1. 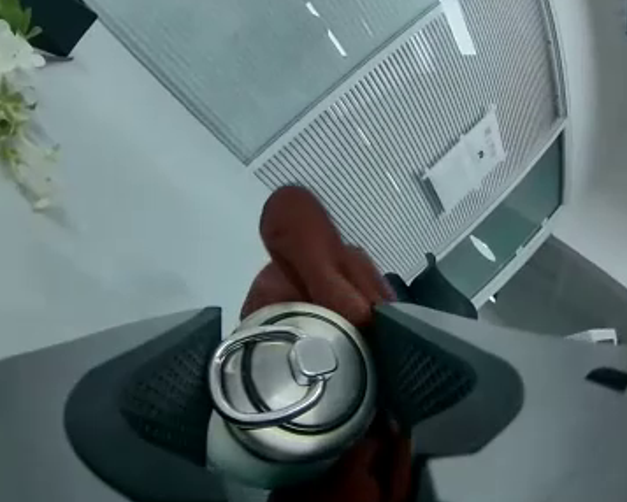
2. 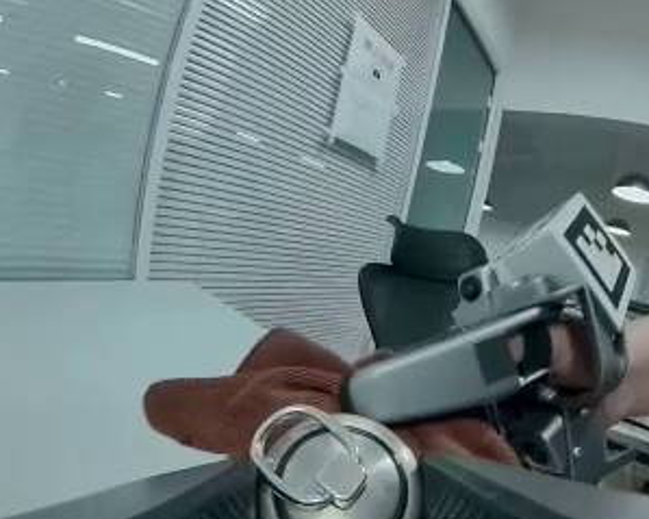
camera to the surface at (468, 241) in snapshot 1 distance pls about 148.6 cm
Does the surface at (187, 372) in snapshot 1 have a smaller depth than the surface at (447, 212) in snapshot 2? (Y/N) Y
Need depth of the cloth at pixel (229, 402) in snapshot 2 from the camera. about 12.4 cm
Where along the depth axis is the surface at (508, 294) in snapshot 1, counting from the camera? about 333.6 cm
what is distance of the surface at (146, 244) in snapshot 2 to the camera about 72.0 cm
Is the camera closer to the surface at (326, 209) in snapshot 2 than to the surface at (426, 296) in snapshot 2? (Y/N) N
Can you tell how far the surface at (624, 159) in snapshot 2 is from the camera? about 227.4 cm
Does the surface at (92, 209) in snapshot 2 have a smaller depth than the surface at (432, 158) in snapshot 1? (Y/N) Y
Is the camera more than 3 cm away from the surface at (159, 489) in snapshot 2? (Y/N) Y
